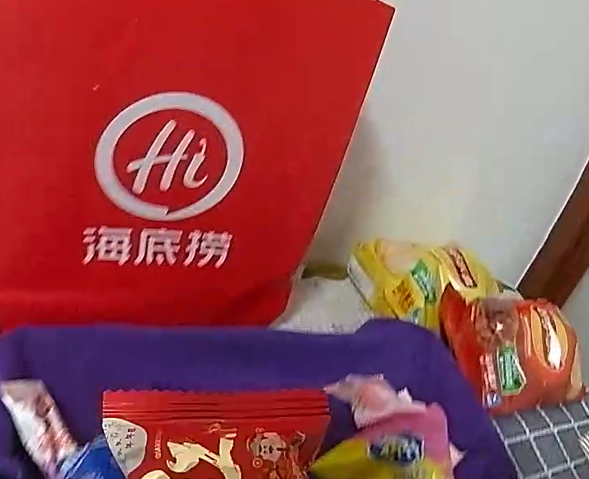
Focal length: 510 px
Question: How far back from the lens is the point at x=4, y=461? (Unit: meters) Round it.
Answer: Maybe 0.21 m.

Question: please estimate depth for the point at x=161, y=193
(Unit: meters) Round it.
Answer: Estimated at 0.29 m.

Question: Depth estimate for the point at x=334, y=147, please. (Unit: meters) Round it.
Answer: The camera is 0.32 m from the point at x=334, y=147.

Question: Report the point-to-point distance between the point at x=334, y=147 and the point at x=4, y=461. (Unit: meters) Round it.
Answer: About 0.26 m apart.

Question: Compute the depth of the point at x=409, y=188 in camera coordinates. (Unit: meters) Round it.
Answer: I'd estimate 0.53 m.

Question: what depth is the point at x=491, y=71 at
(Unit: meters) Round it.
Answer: Estimated at 0.48 m.

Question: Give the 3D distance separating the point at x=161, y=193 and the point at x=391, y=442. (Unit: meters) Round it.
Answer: That's roughly 0.20 m.

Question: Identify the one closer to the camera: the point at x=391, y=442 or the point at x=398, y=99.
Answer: the point at x=391, y=442

